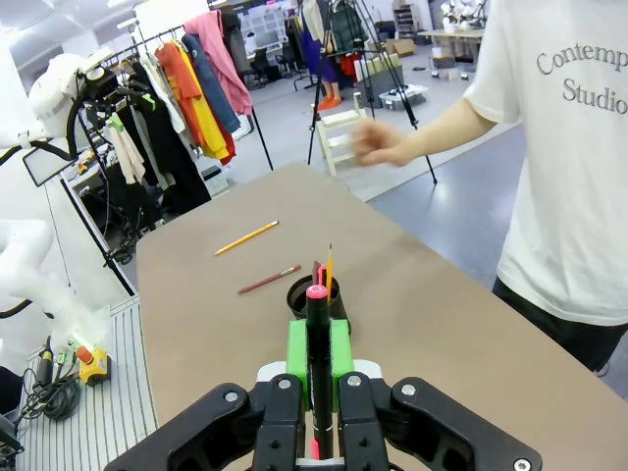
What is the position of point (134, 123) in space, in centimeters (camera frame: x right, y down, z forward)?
(-103.8, -70.9, 179.9)

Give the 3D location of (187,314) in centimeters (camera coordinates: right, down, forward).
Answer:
(-27.1, 14.7, 72.2)

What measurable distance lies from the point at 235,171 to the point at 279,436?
12.557ft

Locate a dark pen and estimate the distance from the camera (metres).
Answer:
(317,304), 0.135 metres

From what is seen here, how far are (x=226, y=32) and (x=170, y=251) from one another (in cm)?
160.7

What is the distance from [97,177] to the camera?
312.6cm

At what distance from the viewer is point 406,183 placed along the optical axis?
2.712 metres

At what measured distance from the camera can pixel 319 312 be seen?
5.32 inches

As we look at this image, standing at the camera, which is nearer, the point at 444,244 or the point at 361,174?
the point at 444,244

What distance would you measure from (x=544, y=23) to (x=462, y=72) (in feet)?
18.296

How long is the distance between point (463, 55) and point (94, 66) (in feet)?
20.725

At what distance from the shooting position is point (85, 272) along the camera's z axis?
181.6 centimetres

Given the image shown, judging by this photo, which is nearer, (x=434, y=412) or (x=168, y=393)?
(x=434, y=412)

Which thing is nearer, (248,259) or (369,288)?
(369,288)

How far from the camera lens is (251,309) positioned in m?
0.688

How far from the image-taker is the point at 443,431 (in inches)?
3.35

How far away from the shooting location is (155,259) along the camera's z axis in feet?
3.042

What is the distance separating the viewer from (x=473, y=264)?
6.163 ft
